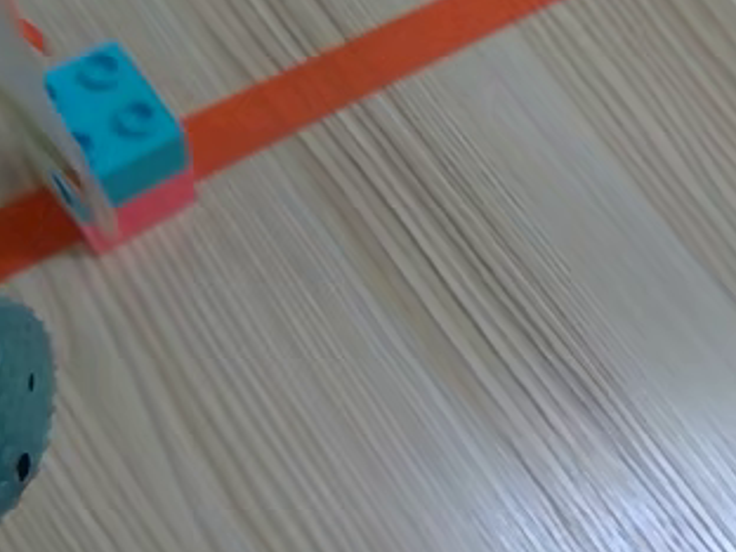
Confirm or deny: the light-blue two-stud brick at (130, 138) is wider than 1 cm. Yes
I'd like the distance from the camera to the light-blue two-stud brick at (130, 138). 23.2 cm
